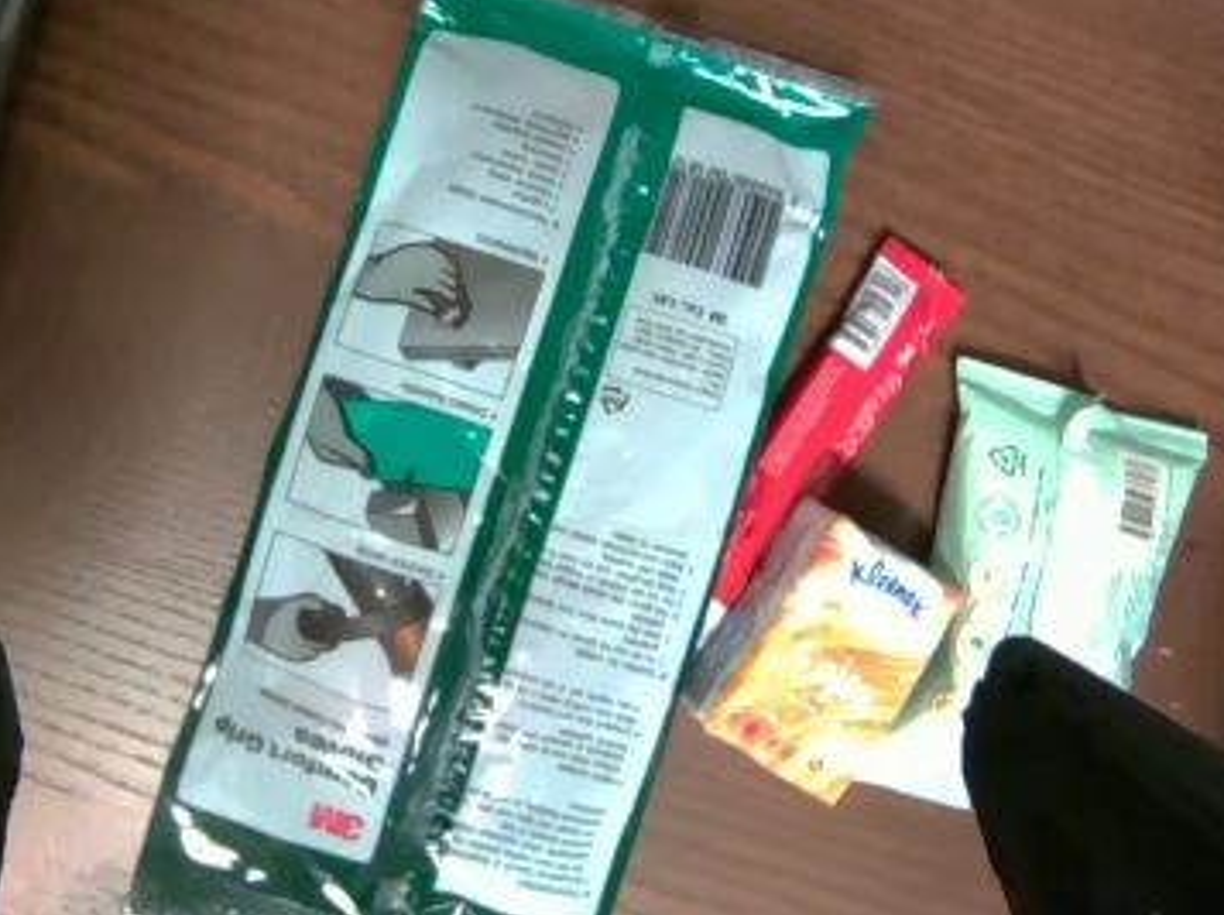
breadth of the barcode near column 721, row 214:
35 mm
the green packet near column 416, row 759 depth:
319 mm
